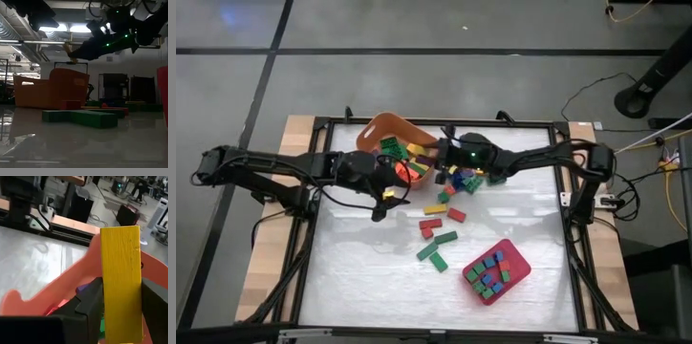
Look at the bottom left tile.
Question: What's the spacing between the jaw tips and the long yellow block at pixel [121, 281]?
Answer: 0.5in

